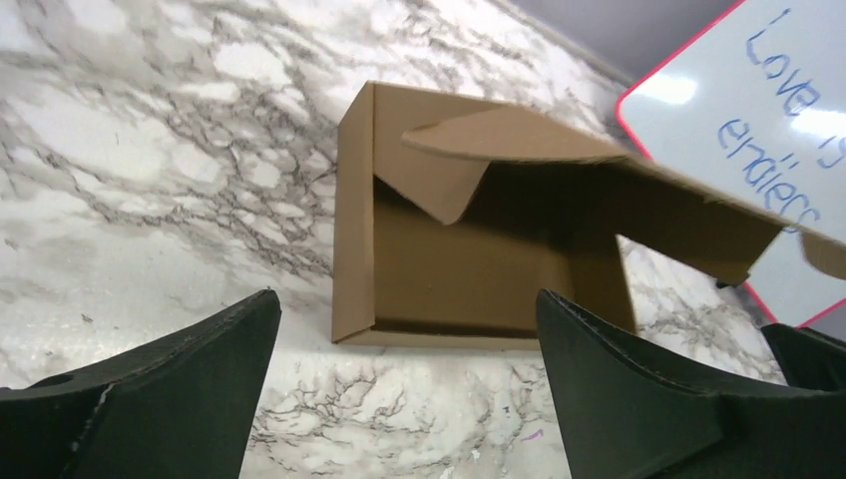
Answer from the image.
What is the lateral distance, with direction, from the gripper tips to the box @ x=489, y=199 in millimeters? Reply in plain English.
=> In the left-right direction, the box is displaced from the claw by 70 mm to the right.
How much further along its pointing direction must the tool tip go to reach the level of the box in millimeters? Reply in plain English.
=> To be level with the box, the gripper must still advance 226 mm.
